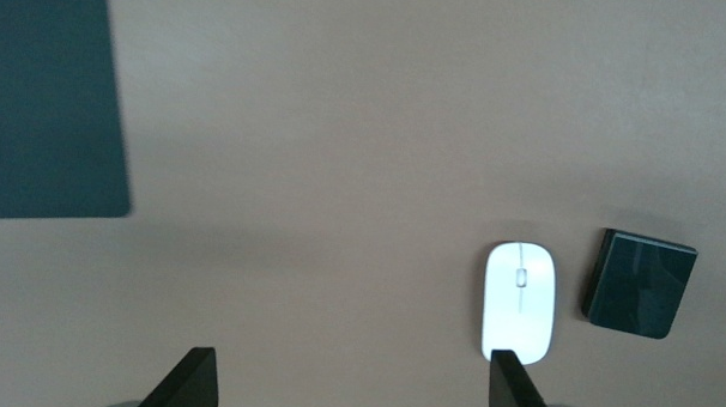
**Question:** If a robot told to pick up whichever of the white oval mouse or the black phone is on the right grabbed the wrong one, which did it grab?
**Answer:** The white oval mouse.

**Question:** If you listed the objects in the order a Hebrew reader scans a line, which comes first, the white oval mouse or the black phone?
**Answer:** The black phone.

